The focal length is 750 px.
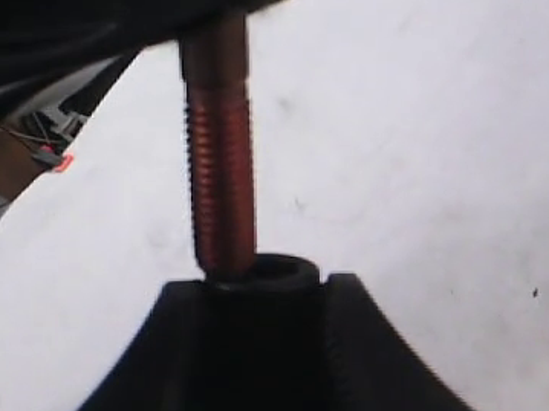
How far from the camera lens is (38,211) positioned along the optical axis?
64.1 centimetres

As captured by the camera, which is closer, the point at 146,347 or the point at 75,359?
the point at 146,347

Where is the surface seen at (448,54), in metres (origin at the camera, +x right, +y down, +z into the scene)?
(0.107, -0.092, 0.456)

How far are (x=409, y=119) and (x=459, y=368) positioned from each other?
0.529 ft

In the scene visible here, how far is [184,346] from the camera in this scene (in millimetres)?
102

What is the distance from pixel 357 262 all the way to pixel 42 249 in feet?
0.98

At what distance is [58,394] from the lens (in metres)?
0.48

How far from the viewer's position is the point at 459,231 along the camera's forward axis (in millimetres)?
375

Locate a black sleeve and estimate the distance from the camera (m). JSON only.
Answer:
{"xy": [262, 387], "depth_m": 0.111}

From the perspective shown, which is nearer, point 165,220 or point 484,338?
point 484,338

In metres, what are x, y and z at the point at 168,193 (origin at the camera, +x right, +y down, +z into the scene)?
(-0.076, -0.009, 0.544)

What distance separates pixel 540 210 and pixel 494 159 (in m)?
0.04

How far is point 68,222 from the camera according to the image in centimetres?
60.1

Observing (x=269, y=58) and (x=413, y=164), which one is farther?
(x=269, y=58)

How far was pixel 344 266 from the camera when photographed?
0.41 meters

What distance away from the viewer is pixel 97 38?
4.02 inches

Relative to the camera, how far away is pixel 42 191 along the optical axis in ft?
2.17

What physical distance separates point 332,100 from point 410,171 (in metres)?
0.10
